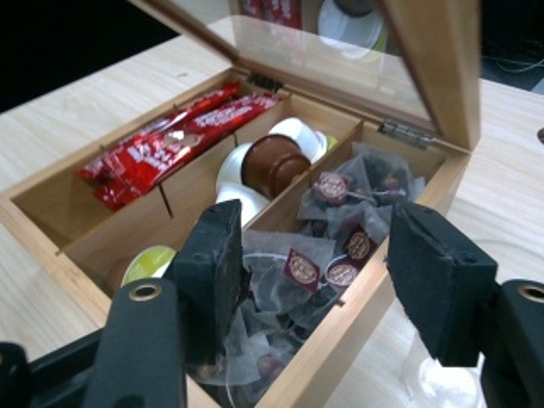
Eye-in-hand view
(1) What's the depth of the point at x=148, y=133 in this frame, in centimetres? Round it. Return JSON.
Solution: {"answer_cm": 28}
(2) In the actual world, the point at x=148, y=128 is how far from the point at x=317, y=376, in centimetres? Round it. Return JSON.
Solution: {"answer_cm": 21}
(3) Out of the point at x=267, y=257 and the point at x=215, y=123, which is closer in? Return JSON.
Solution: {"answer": "point at x=267, y=257"}
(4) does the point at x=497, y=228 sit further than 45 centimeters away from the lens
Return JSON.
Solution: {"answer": false}
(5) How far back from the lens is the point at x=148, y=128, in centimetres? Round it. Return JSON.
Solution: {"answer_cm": 28}
